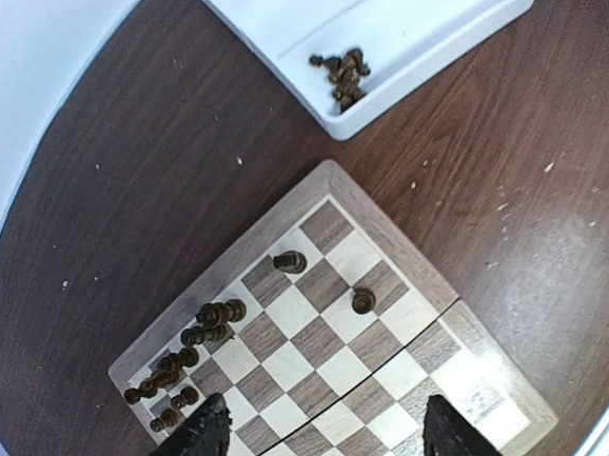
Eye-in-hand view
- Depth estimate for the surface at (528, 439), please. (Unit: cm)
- It's about 20.6 cm away.
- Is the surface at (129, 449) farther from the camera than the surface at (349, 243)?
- yes
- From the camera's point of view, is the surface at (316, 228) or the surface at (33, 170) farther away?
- The more distant is the surface at (33, 170).
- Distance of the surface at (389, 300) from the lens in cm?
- The surface at (389, 300) sits about 24.5 cm away.
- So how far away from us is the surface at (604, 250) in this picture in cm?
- It's about 23.1 cm away.
